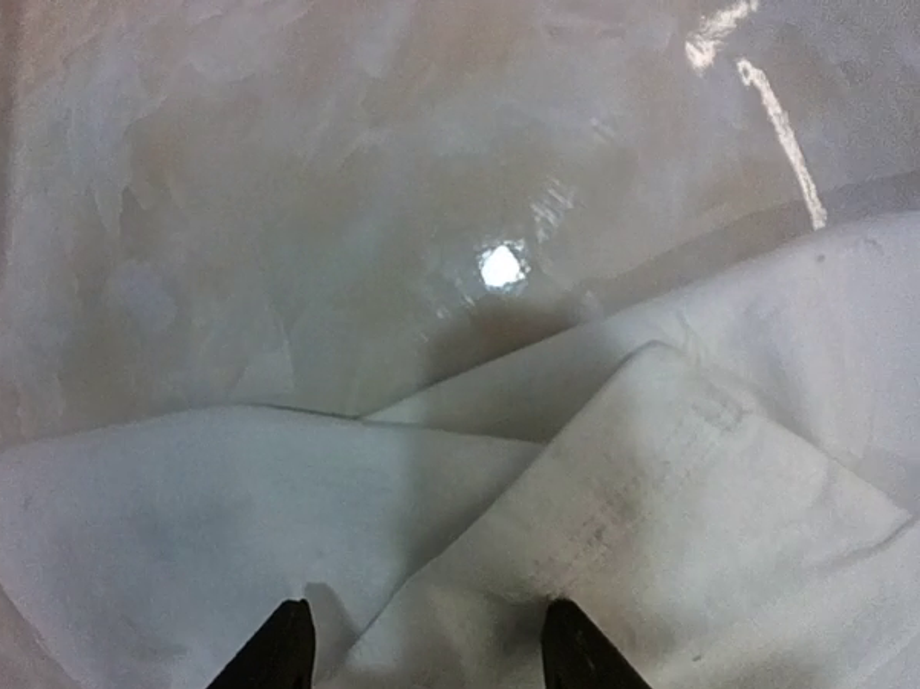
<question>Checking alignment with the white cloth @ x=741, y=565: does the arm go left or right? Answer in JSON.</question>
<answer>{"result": "right"}</answer>
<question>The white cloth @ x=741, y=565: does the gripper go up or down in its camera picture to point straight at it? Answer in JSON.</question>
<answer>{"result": "up"}</answer>
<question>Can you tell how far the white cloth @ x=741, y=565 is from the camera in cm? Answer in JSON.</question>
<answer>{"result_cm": 8.4}</answer>
